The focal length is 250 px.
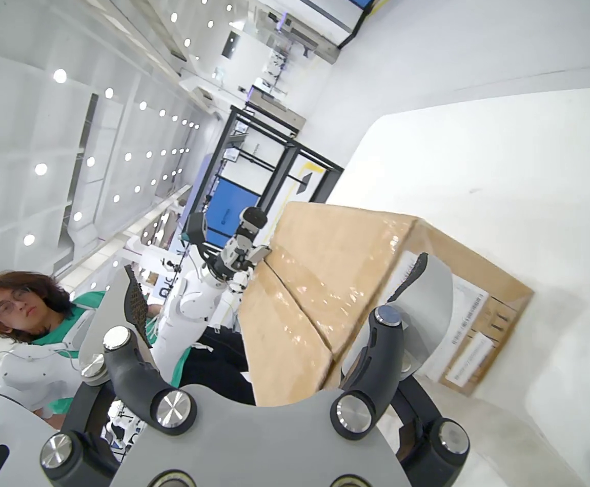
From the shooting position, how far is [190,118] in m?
5.56

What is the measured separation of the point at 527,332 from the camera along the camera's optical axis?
21.7 cm

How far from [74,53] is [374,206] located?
463.7cm

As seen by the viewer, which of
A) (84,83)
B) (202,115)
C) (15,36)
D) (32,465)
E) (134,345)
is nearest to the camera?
(134,345)

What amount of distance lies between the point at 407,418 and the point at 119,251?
603.1 cm

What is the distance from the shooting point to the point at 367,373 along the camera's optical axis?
71mm

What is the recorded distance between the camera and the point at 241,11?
4694 mm

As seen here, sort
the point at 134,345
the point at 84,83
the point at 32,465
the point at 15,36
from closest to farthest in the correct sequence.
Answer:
the point at 134,345 < the point at 32,465 < the point at 15,36 < the point at 84,83

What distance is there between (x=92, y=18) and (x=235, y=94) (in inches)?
106.57

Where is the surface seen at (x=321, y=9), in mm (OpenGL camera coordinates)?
(392, 3533, -3590)

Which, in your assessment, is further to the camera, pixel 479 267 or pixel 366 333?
pixel 479 267

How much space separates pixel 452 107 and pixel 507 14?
1557 mm

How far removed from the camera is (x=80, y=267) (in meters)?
4.32

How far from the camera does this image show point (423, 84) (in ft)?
5.60

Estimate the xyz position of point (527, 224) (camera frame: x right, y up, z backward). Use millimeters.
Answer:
(228, 18, -247)

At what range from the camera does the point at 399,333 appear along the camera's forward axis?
0.266ft

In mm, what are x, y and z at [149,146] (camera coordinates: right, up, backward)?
(-3363, 2201, -5277)

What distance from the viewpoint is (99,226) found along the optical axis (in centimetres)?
487.3

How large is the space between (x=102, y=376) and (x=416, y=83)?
2.27 m

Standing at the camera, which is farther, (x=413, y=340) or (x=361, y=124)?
(x=361, y=124)

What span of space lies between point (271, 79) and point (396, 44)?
347.8 cm

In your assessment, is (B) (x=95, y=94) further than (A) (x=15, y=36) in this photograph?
Yes

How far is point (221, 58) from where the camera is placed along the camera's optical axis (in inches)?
199.06
